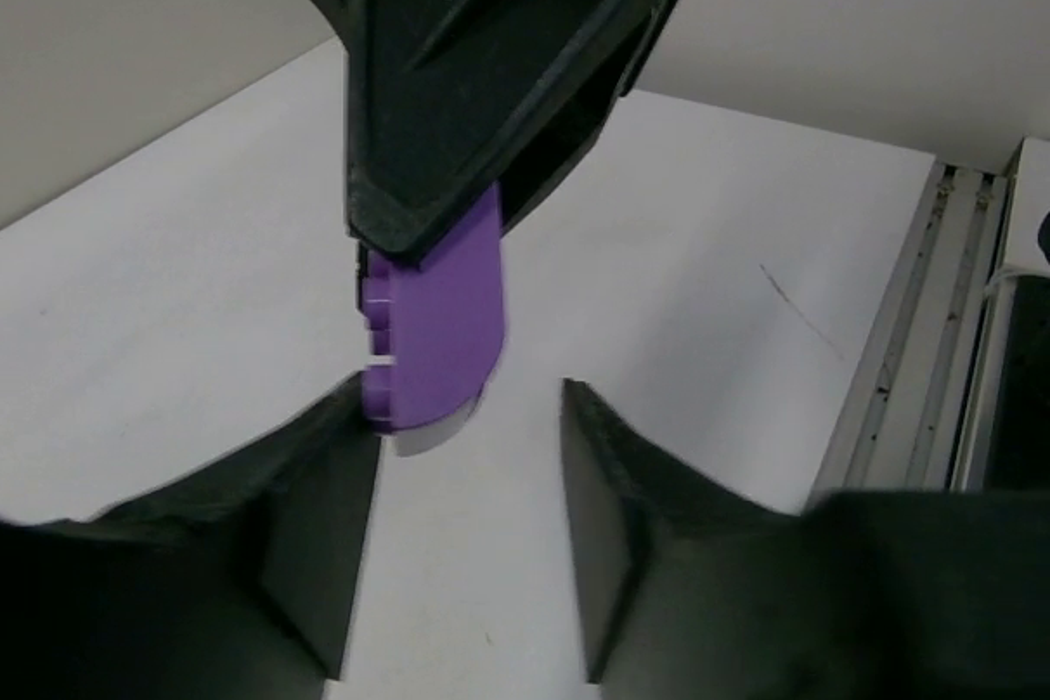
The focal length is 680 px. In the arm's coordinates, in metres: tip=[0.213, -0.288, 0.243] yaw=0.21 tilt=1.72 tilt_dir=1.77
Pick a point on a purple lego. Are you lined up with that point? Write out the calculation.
Purple lego: pixel (435, 317)
Where the gripper would land, going straight down: (467, 395)
Offset right in the image ≈ -0.001 m
Offset up in the image ≈ -0.014 m (measured in the arm's xy plane; from this camera angle, the point appears above the landing spot)
Image right, in the arm's axes = (cos(yaw), sin(yaw)) = (cos(0.21), sin(0.21)) = (0.978, 0.208)
Image up, in the arm's axes = (-sin(yaw), cos(yaw)) = (-0.208, 0.978)
Move = offset right × image right + offset up × image up = -0.001 × (0.978, 0.208) + (-0.014) × (-0.208, 0.978) = (0.002, -0.014) m
New position = tip + move = (0.213, -0.288) + (0.002, -0.014) = (0.215, -0.302) m
Length of the move = √(0.002² + (-0.014)²) = 0.014 m
Lined up (within 0.02 m)? 0.014 < 0.02, so yes
